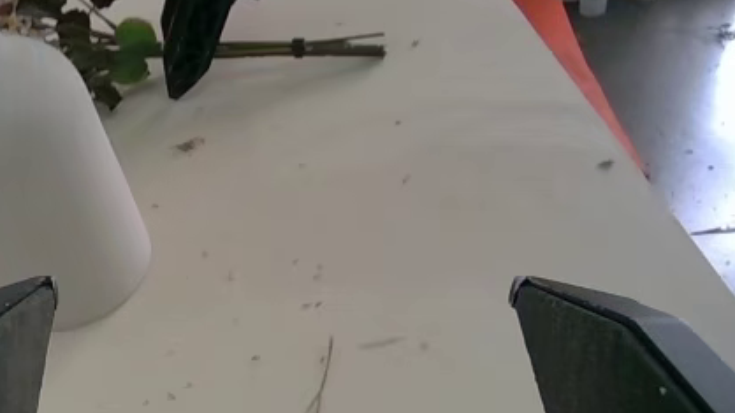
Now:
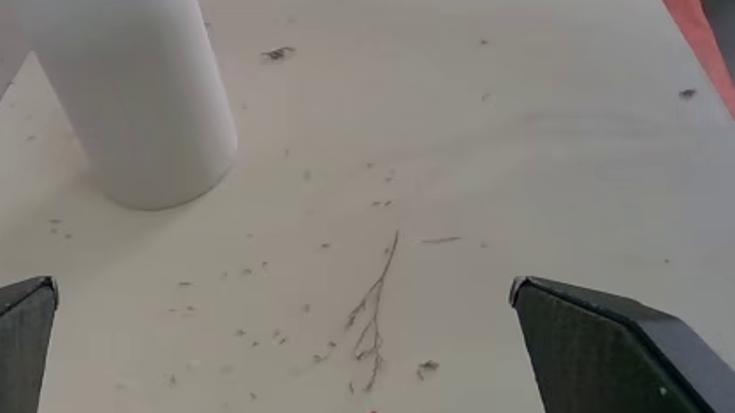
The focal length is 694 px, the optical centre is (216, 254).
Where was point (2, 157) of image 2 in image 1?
out of view
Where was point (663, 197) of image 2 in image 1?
[603, 278]
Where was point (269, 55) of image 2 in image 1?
[179, 147]
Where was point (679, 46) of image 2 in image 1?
[591, 116]
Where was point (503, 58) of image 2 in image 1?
[420, 138]
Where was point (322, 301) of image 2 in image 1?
out of view
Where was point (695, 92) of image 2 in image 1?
[615, 162]
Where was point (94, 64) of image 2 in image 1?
out of view
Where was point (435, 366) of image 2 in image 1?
out of view
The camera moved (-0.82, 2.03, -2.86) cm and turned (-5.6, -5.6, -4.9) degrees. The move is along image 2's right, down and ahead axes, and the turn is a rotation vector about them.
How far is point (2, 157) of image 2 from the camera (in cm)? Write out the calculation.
Match in image 1: out of view, so can't triangulate
Depth by eye ≈ 41.6 cm
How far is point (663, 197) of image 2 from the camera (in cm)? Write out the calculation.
Match in image 1: (603, 278)
Lens distortion: too large to triangulate
Depth by eye ≈ 26.7 cm
